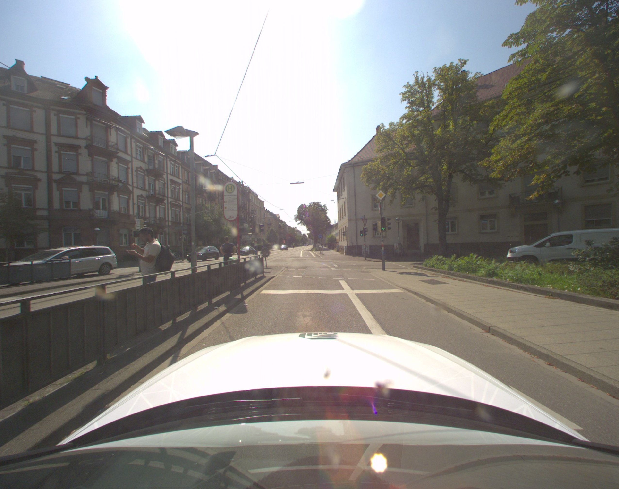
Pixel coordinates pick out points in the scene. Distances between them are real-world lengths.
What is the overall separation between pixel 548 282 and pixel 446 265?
3.94m

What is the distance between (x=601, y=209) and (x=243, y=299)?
24.4 metres

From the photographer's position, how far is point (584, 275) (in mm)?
5257

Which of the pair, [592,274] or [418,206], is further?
[418,206]

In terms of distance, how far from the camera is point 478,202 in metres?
20.9

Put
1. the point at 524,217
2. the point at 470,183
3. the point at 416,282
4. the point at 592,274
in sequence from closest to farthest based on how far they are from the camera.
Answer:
the point at 592,274
the point at 416,282
the point at 524,217
the point at 470,183

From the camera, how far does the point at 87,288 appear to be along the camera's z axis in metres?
9.57

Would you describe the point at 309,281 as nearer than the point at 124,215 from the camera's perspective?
Yes

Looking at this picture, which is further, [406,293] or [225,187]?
[225,187]

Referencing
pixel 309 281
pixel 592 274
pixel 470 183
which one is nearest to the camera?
pixel 592 274

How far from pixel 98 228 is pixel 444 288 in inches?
1270

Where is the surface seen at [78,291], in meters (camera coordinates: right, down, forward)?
(-8.56, 1.73, 9.00)

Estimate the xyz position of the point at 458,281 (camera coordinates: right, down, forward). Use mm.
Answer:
(5381, 1329, 8384)

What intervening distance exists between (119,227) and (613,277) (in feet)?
117

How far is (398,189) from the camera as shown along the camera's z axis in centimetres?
1998

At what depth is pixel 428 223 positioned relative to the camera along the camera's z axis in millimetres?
23266

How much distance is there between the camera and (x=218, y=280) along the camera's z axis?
6.30 metres

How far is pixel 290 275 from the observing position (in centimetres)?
1205

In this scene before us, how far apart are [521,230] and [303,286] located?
20.7m

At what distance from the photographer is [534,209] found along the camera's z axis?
60.3 feet

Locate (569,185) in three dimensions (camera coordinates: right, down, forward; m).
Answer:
(19.34, -4.34, 16.97)

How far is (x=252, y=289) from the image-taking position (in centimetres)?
766

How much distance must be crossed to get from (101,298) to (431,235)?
80.3 feet
